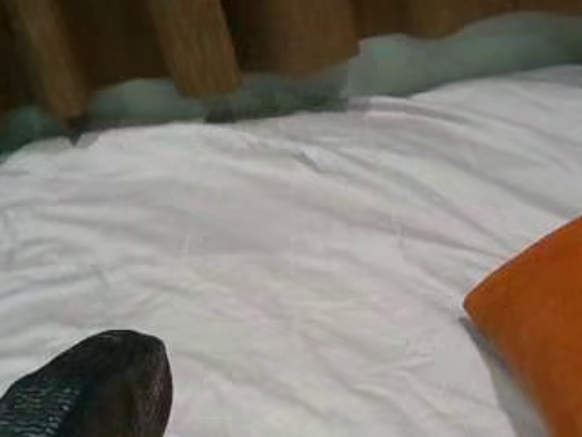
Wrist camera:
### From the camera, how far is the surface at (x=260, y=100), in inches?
42 inches.

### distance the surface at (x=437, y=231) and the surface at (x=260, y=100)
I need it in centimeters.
41 centimeters.

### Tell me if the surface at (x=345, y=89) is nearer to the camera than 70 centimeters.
No.

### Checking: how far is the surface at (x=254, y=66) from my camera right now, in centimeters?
101 centimeters.

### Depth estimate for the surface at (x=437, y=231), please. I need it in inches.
29 inches.

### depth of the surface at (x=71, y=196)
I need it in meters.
0.94 meters.

